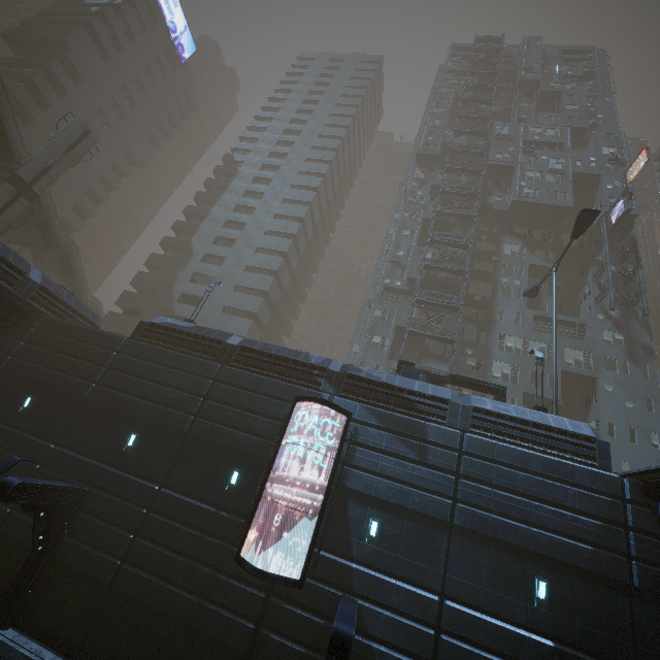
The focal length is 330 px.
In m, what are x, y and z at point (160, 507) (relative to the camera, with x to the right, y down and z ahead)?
(-7.14, 7.49, 13.89)

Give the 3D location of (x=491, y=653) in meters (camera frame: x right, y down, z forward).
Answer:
(5.35, 10.72, 10.95)

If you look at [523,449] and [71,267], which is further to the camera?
[71,267]

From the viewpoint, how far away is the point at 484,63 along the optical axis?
52.9 meters

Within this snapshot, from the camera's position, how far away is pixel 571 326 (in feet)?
106

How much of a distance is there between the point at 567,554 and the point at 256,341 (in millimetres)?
16080

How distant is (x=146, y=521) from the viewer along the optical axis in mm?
13680

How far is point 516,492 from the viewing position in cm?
1303

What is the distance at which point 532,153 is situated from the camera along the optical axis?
39.9 m

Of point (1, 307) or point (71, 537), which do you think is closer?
point (71, 537)

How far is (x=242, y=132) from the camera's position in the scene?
176ft

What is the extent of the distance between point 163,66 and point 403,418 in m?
67.7

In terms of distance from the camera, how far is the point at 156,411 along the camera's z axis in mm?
16016

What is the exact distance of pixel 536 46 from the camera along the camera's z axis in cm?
5578

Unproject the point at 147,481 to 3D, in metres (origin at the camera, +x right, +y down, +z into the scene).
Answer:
(-8.21, 6.81, 14.88)

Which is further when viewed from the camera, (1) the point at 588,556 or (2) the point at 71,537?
(2) the point at 71,537

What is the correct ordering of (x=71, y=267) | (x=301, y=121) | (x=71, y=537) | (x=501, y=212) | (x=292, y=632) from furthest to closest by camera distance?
1. (x=301, y=121)
2. (x=501, y=212)
3. (x=71, y=267)
4. (x=71, y=537)
5. (x=292, y=632)

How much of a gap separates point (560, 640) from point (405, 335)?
21267 mm

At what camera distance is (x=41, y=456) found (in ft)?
50.8

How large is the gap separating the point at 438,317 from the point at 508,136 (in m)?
29.0

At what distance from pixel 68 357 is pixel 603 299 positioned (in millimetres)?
44199

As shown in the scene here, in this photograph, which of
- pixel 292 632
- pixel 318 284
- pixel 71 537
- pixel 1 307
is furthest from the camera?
pixel 318 284

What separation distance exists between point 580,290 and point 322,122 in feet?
144
